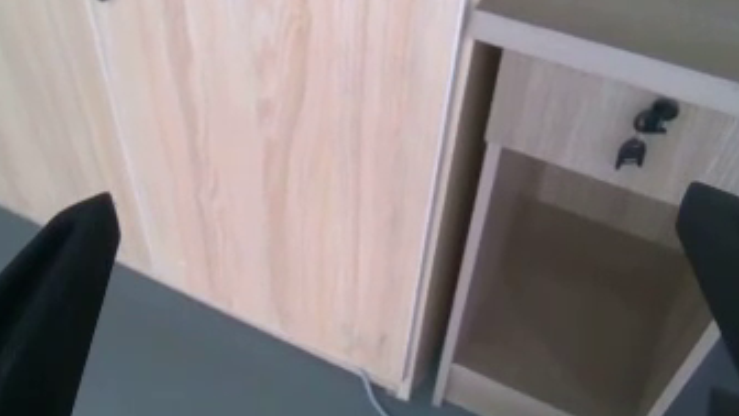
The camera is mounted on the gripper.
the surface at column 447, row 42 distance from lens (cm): 62.6
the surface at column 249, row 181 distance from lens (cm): 85.2
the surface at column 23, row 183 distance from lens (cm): 109.1
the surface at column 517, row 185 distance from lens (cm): 84.7
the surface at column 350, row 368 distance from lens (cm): 108.6
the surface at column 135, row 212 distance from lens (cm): 99.8
